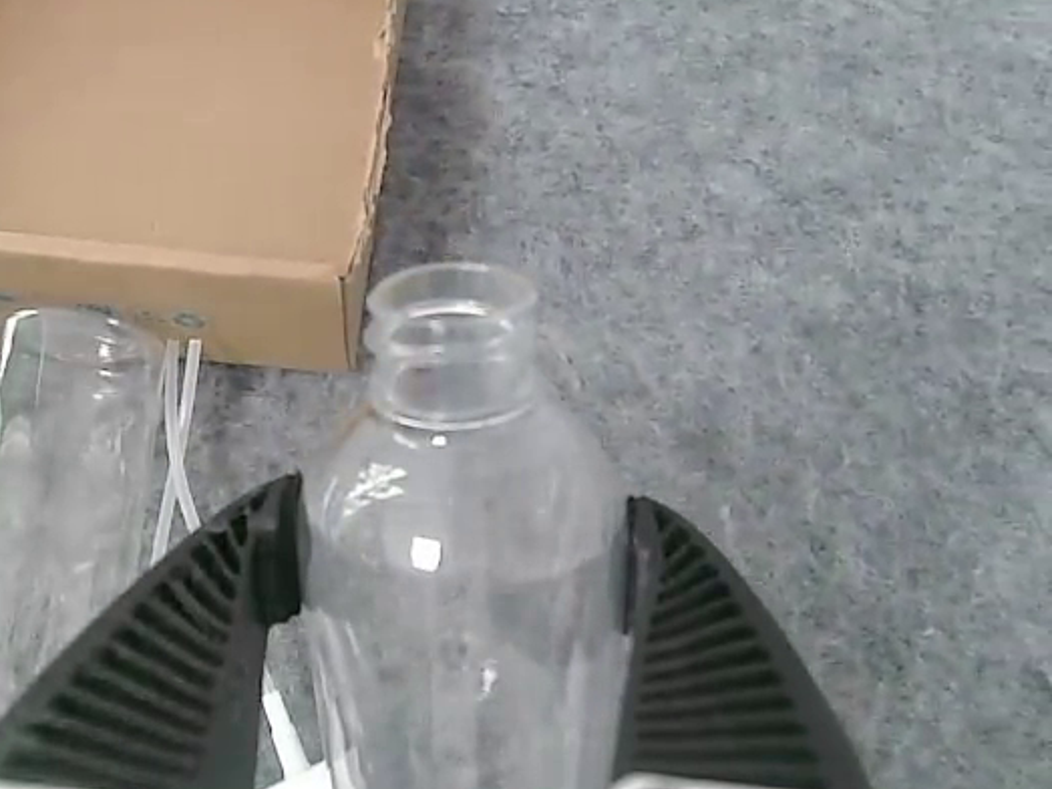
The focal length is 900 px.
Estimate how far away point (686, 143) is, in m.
0.283
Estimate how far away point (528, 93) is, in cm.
29.1
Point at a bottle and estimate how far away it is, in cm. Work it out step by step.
Position in the image: (463, 568)
Edge pixels: (306, 557), (620, 557)
Apparent size = 620 - 306 = 314 px
Real size ≈ 4.3 cm
Depth = focal length · real size / apparent size = 900 · 4.3 / 314 = 12.3 cm
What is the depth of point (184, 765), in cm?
8.3
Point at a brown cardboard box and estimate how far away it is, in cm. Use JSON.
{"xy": [49, 95], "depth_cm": 28.6}
